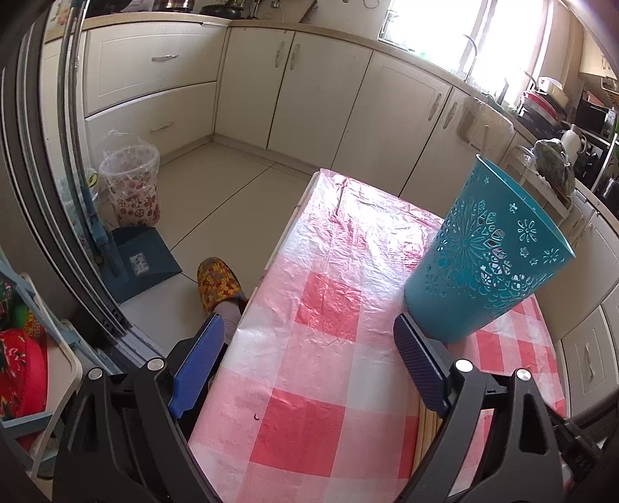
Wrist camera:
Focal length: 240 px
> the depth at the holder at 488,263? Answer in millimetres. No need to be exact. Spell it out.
one hundred forty millimetres
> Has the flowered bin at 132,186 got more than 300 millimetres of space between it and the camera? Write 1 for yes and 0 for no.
1
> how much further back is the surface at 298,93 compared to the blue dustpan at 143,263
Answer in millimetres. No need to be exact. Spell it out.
three hundred thirty-four millimetres
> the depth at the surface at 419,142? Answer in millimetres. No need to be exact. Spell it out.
nine hundred seventeen millimetres
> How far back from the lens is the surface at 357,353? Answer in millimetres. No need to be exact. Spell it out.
one hundred eighty-one millimetres
